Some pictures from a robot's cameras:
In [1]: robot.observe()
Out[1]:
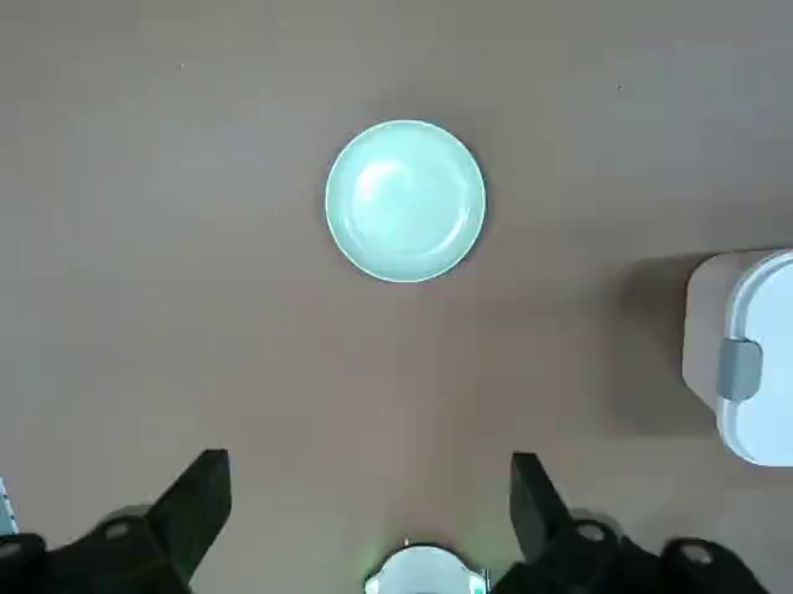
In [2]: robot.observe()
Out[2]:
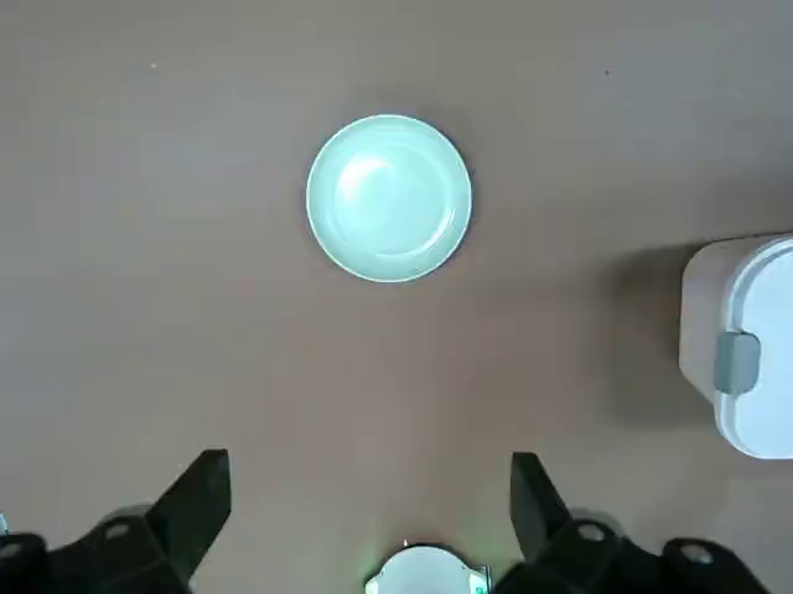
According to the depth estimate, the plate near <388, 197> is 23.5 inches from the camera.
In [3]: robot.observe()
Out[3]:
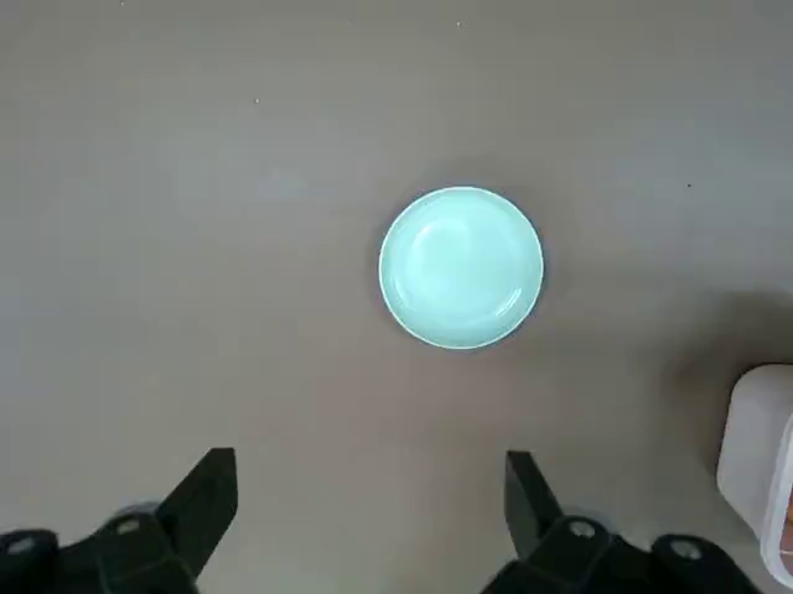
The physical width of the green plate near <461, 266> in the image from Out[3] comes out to 8.1 inches.
